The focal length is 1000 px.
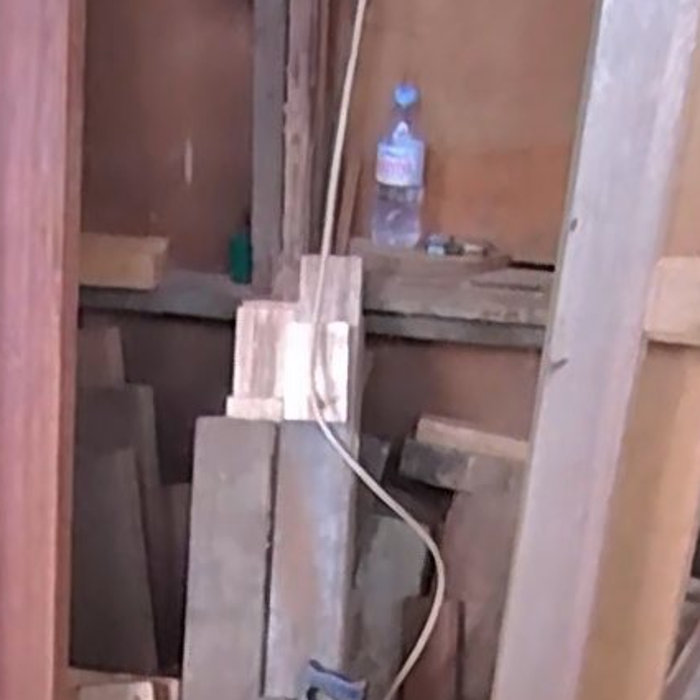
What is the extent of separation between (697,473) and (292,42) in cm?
78.2

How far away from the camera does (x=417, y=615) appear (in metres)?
1.571

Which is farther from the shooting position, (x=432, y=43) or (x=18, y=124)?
(x=432, y=43)

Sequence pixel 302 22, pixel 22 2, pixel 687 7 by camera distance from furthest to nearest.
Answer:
pixel 302 22, pixel 22 2, pixel 687 7

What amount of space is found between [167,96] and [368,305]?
43.9cm

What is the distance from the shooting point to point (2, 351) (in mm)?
1261

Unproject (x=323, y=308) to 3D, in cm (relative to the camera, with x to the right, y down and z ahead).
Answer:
(-3.8, -5.8, 143.5)

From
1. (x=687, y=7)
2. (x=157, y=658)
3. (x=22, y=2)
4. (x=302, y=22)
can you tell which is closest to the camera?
(x=687, y=7)

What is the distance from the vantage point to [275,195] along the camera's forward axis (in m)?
1.516

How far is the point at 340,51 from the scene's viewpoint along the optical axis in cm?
141.8

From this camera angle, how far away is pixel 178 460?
1617 mm

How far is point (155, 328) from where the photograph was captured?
1.643 metres

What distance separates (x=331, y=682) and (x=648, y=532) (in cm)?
46.0

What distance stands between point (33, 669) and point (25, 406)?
1.120ft

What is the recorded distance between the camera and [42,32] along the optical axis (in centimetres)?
122.5

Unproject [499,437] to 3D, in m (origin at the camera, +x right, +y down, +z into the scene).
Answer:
(0.229, 0.134, 1.535)

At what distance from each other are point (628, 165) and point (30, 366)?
0.751m

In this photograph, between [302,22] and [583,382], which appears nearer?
[583,382]

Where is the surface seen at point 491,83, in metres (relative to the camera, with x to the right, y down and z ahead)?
(0.203, -0.382, 1.490)

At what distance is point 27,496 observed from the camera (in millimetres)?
1268

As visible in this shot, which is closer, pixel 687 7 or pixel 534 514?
pixel 687 7

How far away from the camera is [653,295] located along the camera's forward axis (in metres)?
1.105

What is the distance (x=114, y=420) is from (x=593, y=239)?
2.842 feet
